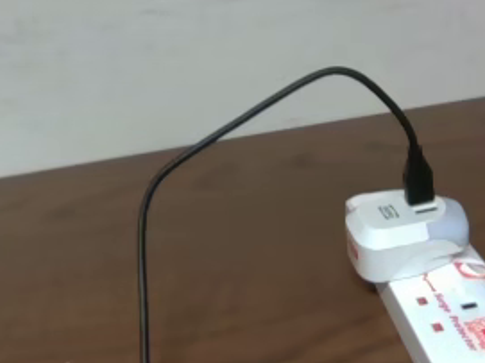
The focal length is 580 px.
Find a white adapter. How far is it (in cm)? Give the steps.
Location: (403, 238)
Opposite edges: (347, 241), (468, 226)
Apparent size = √((468 − 347)² + (241 − 226)²) = 122 px
Real size ≈ 6.9 cm
Depth = focal length × real size ÷ apparent size = 580 × 6.9 ÷ 122 = 32.8 cm
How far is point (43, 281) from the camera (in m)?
0.44
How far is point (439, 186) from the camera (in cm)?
46.6
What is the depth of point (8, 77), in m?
0.57
